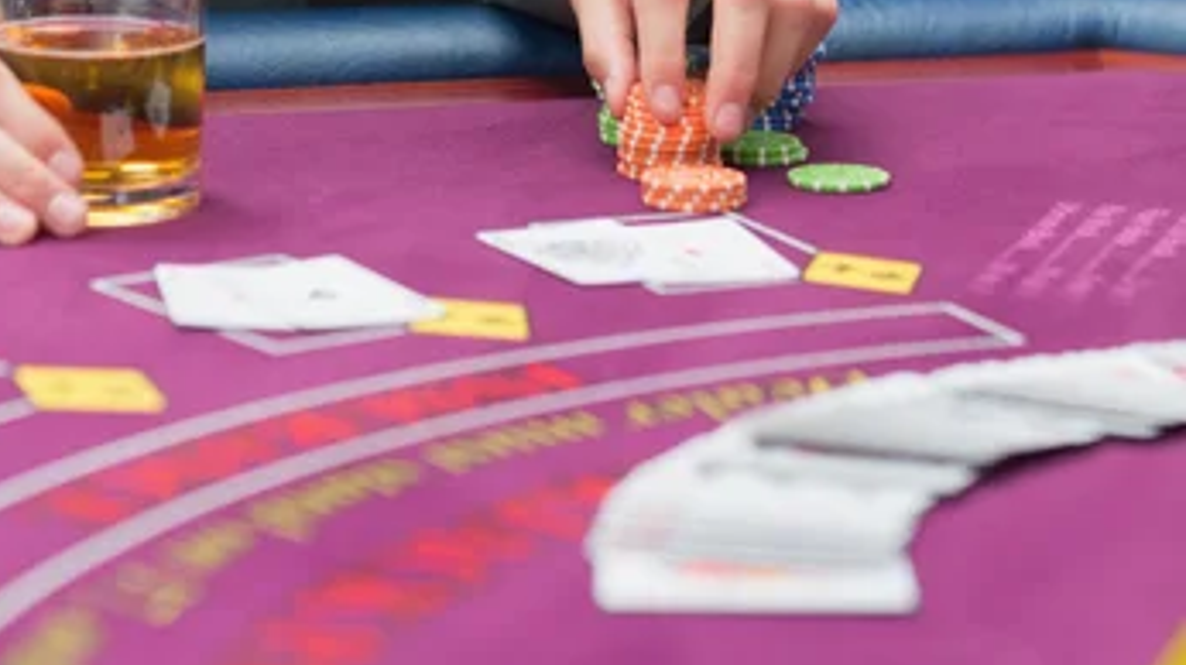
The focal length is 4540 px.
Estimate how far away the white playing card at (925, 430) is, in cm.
137.7
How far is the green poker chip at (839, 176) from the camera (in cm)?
165.8
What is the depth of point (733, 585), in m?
1.259
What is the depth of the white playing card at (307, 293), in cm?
149.4
